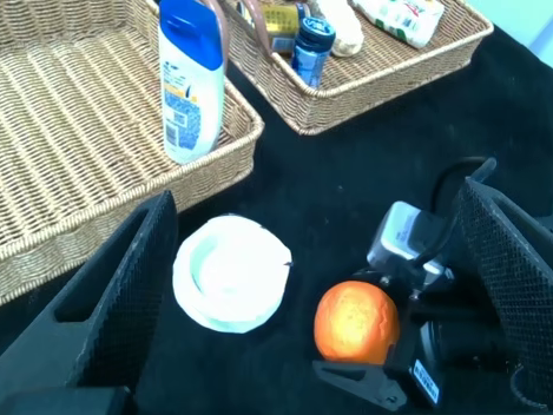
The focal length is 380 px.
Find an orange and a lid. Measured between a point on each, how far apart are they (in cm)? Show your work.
Orange: at (357, 314), depth: about 29.9 cm
Lid: at (190, 28), depth: about 29.1 cm
Gap in the image plane: about 25.7 cm
Depth gap = 29.9 - 29.1 = 0.8 cm
Total distance = sqrt(gap in the image plane^2 + depth gap^2) = sqrt(25.7^2 + 0.8^2) = 25.7 cm
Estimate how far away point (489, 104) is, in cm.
59.9
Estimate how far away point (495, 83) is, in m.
0.632
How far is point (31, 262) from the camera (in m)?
0.297
